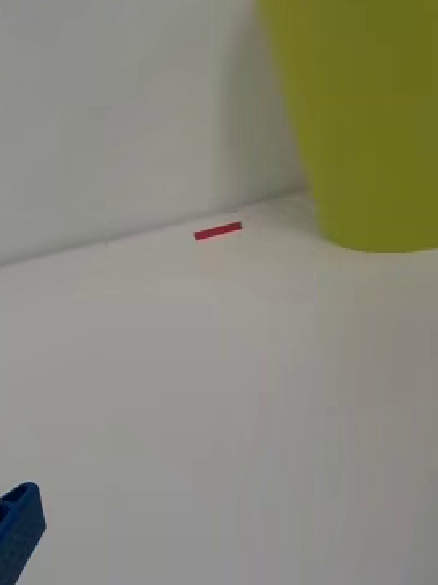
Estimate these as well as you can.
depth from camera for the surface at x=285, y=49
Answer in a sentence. The surface at x=285, y=49 lies at roughly 45 centimeters from the camera.
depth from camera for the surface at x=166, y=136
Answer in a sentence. From the lens, the surface at x=166, y=136 is about 61 centimeters away.
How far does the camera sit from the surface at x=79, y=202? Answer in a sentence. From the viewpoint of this photo, the surface at x=79, y=202 is 64 centimeters away.
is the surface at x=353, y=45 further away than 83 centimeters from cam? nope
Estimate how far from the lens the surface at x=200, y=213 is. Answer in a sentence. The surface at x=200, y=213 sits 65 centimeters from the camera.
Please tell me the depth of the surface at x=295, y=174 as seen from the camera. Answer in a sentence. As far as I can tell, the surface at x=295, y=174 is 63 centimeters from the camera.
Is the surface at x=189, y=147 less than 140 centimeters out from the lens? yep
